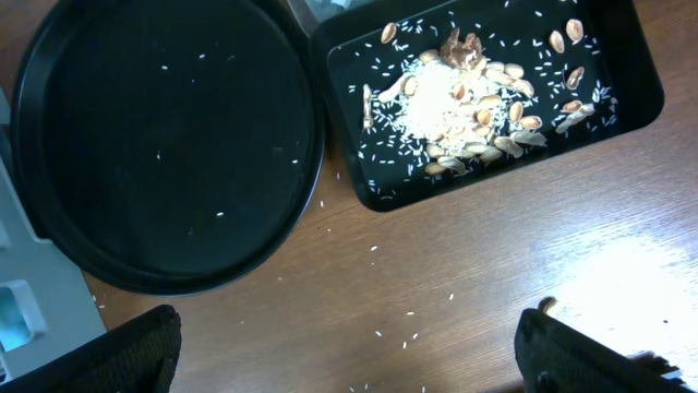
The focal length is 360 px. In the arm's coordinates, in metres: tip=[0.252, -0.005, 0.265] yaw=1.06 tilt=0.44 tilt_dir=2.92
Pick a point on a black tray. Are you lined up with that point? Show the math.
Black tray: pixel (622, 70)
Where the gripper would land: (382, 227)
Gap right in the picture ≈ 0.215 m
Gap up in the picture ≈ 0.148 m
Picture right, in the arm's axes = (cos(yaw), sin(yaw)) = (cos(1.06), sin(1.06)) = (0.489, 0.872)
Picture up, in the arm's axes = (-sin(yaw), cos(yaw)) = (-0.872, 0.489)
Move = gap right · picture right + gap up · picture up = 0.215 · (0.489, 0.872) + 0.148 · (-0.872, 0.489) = (-0.024, 0.260) m
Goal = tip + move = (0.252, -0.005) + (-0.024, 0.260) = (0.228, 0.255) m
Distance to move = √((-0.024)² + 0.260²) = 0.261 m
Lined up (within 0.02 m)? 0.261 ≥ 0.02, so no
